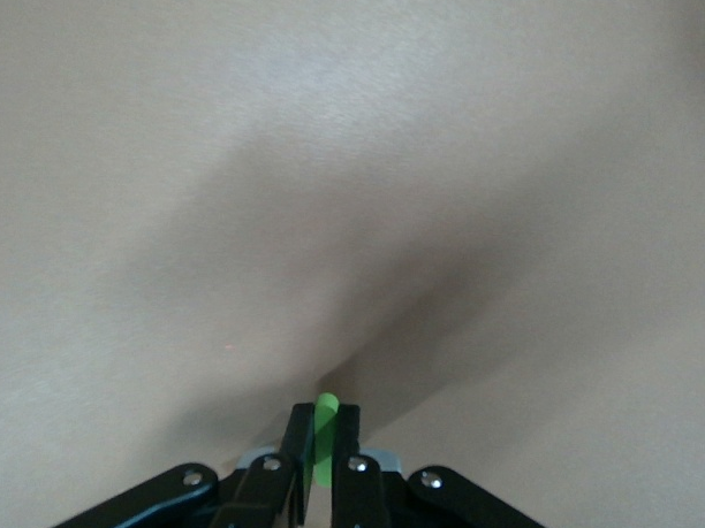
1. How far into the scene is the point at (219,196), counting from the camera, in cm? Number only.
14.9
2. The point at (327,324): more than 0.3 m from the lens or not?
No
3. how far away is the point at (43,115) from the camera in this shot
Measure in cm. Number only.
14.5
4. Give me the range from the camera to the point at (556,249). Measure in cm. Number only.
15.0
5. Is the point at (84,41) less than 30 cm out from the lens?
Yes
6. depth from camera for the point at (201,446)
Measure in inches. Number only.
6.6
